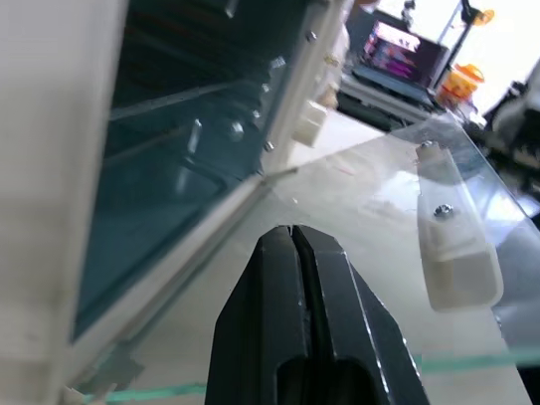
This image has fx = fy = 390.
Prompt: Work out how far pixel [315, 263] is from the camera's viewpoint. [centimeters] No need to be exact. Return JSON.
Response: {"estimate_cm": 7}

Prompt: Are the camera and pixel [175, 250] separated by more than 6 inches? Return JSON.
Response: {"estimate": true}

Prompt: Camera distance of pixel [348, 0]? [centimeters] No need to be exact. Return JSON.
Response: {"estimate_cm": 31}

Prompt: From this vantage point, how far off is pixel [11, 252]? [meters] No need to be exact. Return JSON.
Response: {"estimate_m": 0.09}

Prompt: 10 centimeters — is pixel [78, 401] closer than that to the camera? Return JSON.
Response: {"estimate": false}

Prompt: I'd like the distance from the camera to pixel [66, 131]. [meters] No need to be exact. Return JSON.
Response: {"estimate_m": 0.08}

